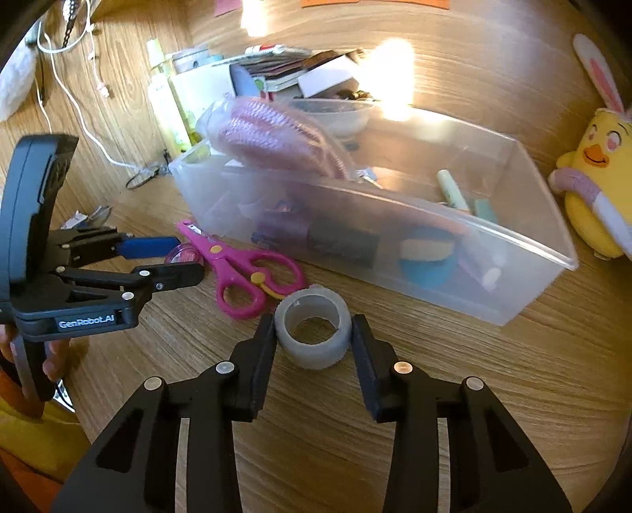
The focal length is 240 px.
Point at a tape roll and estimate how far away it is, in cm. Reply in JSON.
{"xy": [315, 302], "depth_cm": 12.4}
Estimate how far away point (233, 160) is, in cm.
12.5
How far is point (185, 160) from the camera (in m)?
0.154
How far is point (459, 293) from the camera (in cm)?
12.2
